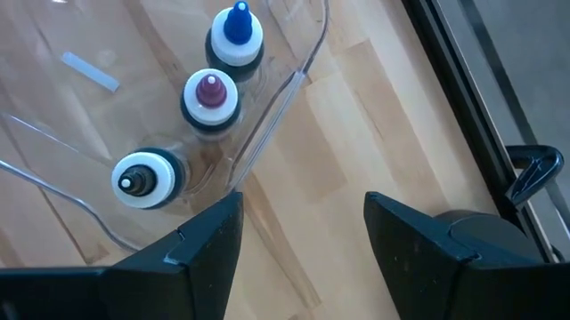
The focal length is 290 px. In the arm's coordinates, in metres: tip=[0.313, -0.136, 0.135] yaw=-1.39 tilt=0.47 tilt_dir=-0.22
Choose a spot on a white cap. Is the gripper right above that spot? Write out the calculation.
White cap: at (149, 159)
Spot straight below the gripper: (263, 191)
Error right in the image ≈ -0.069 m
Error up in the image ≈ 0.020 m
Image right, in the arm's axes = (cos(yaw), sin(yaw)) = (cos(-1.39), sin(-1.39)) = (0.180, -0.984)
Image up, in the arm's axes = (-sin(yaw), cos(yaw)) = (0.984, 0.180)
Move = error right * image right + error up * image up = -0.069 * (0.180, -0.984) + 0.020 * (0.984, 0.180) = (0.007, 0.071) m
Goal = tip + move = (0.313, -0.136) + (0.007, 0.071) = (0.320, -0.065) m
Length of the move = sqrt(0.007^2 + 0.071^2) = 0.071 m
Lined up (within 0.02 m)? 0.071 >= 0.02, so no
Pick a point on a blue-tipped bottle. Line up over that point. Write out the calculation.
Blue-tipped bottle: at (234, 38)
Spot straight below the gripper: (263, 191)
Error right in the image ≈ -0.029 m
Error up in the image ≈ 0.082 m
Image right, in the arm's axes = (cos(yaw), sin(yaw)) = (cos(-1.39), sin(-1.39)) = (0.180, -0.984)
Image up, in the arm's axes = (-sin(yaw), cos(yaw)) = (0.984, 0.180)
Move = error right * image right + error up * image up = -0.029 * (0.180, -0.984) + 0.082 * (0.984, 0.180) = (0.075, 0.043) m
Goal = tip + move = (0.313, -0.136) + (0.075, 0.043) = (0.388, -0.093) m
Length of the move = sqrt(0.075^2 + 0.043^2) = 0.086 m
Lined up before the move (within 0.02 m)? 0.086 >= 0.02, so no
